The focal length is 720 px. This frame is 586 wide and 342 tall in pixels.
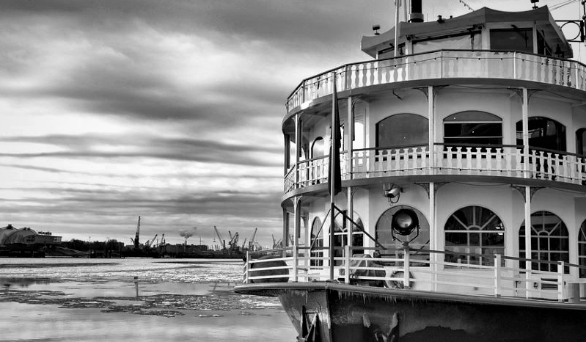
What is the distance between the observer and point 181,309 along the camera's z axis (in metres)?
34.2

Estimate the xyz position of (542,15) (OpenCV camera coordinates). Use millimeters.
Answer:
(6256, -3923, 18478)

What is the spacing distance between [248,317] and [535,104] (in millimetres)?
17225

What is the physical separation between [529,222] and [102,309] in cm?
2257

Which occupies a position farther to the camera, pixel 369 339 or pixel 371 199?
pixel 371 199

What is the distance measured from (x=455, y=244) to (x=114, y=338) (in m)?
11.6

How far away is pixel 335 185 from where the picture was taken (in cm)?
1430

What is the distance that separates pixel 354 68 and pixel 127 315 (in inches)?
696

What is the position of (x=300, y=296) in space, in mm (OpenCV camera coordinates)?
(137, 2449, 14233)

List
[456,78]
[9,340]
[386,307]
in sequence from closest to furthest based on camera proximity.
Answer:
[386,307], [456,78], [9,340]

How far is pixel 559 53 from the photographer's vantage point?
21.1 meters

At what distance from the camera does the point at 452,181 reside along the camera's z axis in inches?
614

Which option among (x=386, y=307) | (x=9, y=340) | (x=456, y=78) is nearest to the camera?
(x=386, y=307)

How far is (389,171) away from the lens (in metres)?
16.2

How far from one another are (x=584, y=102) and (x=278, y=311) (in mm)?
20044

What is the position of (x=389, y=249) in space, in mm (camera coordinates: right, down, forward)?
(1821, 1497, 13971)

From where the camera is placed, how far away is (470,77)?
52.7ft

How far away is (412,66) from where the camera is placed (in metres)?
16.5

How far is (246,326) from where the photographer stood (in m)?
26.8

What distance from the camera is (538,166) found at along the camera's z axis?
16.6 meters

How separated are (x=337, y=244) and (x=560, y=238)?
513 cm

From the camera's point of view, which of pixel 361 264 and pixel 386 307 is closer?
pixel 386 307

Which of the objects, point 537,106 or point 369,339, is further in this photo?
point 537,106
